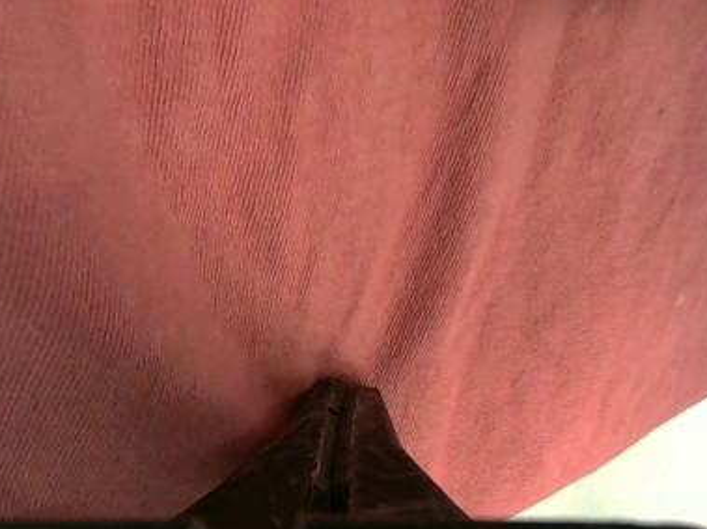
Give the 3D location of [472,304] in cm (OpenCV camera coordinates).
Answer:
(2.6, 0.9, 15.7)

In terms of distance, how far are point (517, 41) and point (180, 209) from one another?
0.068 metres

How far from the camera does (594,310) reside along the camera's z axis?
0.599 feet

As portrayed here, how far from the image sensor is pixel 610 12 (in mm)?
144

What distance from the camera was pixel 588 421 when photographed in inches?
8.11

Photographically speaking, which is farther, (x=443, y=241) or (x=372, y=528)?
(x=443, y=241)

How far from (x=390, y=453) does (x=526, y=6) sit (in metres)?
0.081

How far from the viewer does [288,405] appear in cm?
13.5

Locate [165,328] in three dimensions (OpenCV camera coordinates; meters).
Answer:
(-0.028, 0.010, 0.109)

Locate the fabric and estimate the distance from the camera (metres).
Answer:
[353, 146], 0.120 metres

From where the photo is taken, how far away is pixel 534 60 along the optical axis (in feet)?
0.450

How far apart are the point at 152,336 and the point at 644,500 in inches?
12.32

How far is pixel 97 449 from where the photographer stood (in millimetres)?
112

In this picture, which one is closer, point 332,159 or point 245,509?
point 245,509

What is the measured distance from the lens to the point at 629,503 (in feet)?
1.089

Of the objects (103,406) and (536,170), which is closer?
(103,406)

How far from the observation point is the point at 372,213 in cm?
12.9

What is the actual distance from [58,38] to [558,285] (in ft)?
0.403
